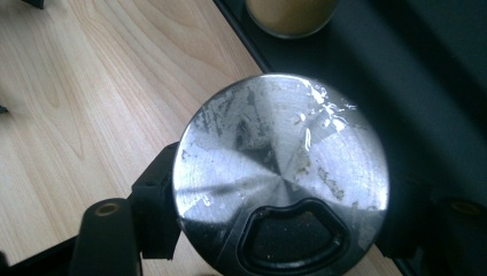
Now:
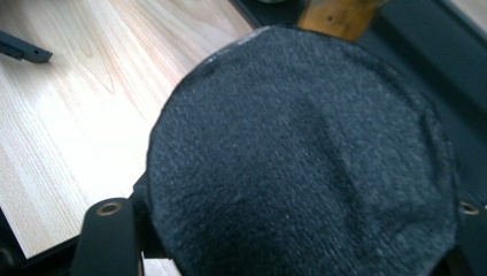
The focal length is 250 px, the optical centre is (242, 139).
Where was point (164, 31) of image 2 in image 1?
[148, 72]
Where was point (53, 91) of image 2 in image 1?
[11, 151]
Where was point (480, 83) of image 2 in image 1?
out of view
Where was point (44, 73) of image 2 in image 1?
[2, 126]
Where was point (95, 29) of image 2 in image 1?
[64, 68]
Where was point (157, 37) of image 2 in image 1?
[139, 80]
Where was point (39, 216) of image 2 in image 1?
out of view
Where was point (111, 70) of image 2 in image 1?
[81, 126]
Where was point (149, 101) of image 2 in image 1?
[124, 170]
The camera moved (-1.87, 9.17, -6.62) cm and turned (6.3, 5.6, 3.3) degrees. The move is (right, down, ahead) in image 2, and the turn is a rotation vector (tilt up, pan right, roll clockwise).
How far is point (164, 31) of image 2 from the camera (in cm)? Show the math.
Same point in image 1: (148, 72)
Lens distortion: small
With the camera's turn undone = (148, 72) rotated by (-6.3, -5.6, -3.3) degrees = (118, 105)
Shift in y = 105 - 31 = 74 px
Pixels from centre = 105 - 139 = -34 px
Depth = (focal length * move down - pixels from centre * move ahead) / shift = (250 * 9.17 - (-34) * (-6.62)) / 74 = (2292.5 - 225.08) / 74 = 2067.42 / 74 = 27.9 cm
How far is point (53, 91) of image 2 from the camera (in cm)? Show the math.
Same point in image 1: (11, 151)
Lens distortion: small
With the camera's turn undone = (11, 151) rotated by (-6.3, -5.6, -3.3) degrees = (-41, 197)
Shift in y = 197 - 91 = 106 px
Pixels from centre = 197 - 139 = 58 px
Depth = (focal length * move down - pixels from centre * move ahead) / shift = (250 * 9.17 - 58 * (-6.62)) / 106 = (2292.5 - (-383.96)) / 106 = 2676.46 / 106 = 25.2 cm
